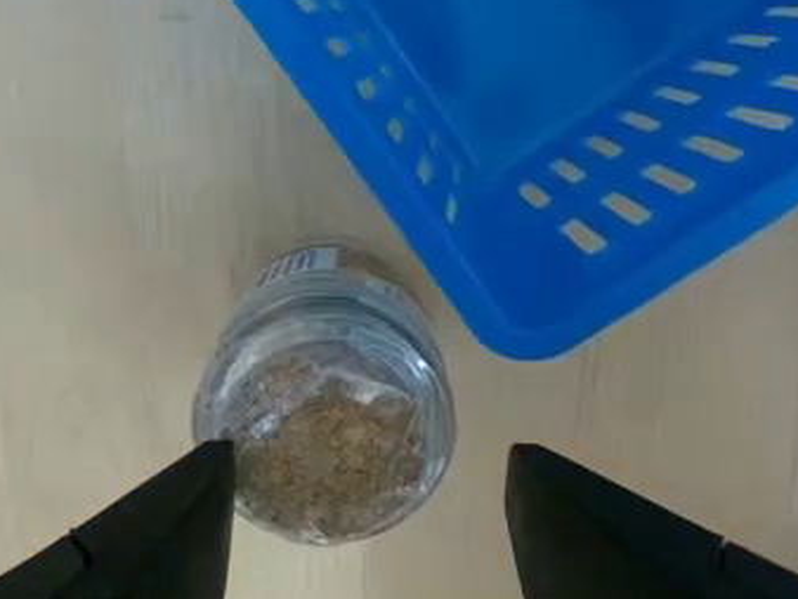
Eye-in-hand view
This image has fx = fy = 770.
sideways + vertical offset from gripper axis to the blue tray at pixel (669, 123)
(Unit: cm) right by 5.0 centimetres; up by 4.7 centimetres
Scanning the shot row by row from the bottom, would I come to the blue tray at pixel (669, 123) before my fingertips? no
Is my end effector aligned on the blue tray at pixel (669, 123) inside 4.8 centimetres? no
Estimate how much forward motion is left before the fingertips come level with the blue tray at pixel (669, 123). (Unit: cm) about 3.2 centimetres
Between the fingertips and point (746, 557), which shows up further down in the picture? point (746, 557)
